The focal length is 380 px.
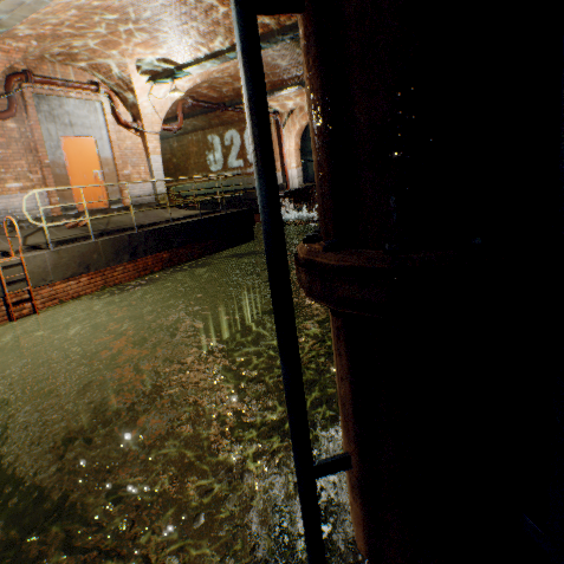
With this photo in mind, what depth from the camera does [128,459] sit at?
8841 millimetres

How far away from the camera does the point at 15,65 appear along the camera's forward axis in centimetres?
948

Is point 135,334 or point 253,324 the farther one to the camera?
point 253,324

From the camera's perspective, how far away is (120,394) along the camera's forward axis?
9.93 metres

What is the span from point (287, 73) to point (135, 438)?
12.6 m

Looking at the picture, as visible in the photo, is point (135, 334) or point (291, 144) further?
point (291, 144)

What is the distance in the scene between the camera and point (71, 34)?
861 centimetres

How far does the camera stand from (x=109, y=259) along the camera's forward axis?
30.9ft

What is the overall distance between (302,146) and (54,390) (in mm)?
18452

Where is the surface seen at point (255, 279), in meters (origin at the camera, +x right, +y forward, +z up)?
(-1.00, 14.81, 0.13)

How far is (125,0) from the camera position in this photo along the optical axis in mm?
7365

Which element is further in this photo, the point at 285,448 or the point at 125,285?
the point at 125,285

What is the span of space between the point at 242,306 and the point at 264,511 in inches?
301

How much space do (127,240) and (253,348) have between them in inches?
230

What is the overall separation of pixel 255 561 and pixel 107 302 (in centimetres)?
641

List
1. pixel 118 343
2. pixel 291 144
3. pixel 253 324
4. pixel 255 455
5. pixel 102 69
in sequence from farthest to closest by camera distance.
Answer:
pixel 291 144
pixel 253 324
pixel 102 69
pixel 118 343
pixel 255 455

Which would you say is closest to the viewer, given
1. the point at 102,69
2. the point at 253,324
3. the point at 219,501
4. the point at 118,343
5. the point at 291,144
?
the point at 219,501

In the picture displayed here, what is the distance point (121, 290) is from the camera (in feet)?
32.2

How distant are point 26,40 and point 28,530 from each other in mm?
10035

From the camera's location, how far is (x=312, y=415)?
10360 millimetres

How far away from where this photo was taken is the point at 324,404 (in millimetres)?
10680

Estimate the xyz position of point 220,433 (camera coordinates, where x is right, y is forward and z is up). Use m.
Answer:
(-1.53, 9.73, -3.77)

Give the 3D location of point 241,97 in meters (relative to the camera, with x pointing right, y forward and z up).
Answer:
(-1.66, 15.47, 7.73)
